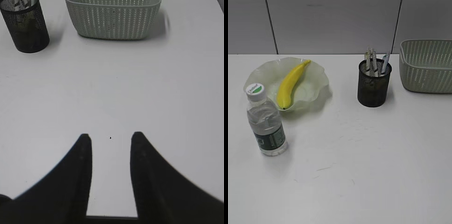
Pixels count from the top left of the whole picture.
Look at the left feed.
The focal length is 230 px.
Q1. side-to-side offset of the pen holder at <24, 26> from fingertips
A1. 164 mm left

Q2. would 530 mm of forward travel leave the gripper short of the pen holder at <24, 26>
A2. no

